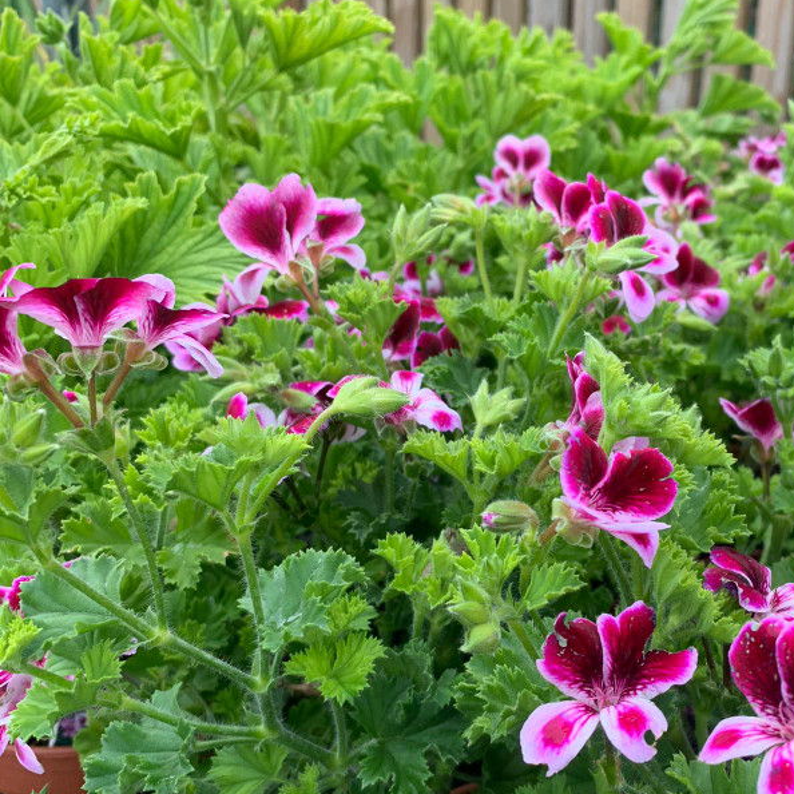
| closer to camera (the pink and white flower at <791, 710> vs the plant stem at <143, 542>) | pink and white flower |
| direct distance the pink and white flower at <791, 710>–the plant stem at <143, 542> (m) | 0.22 |
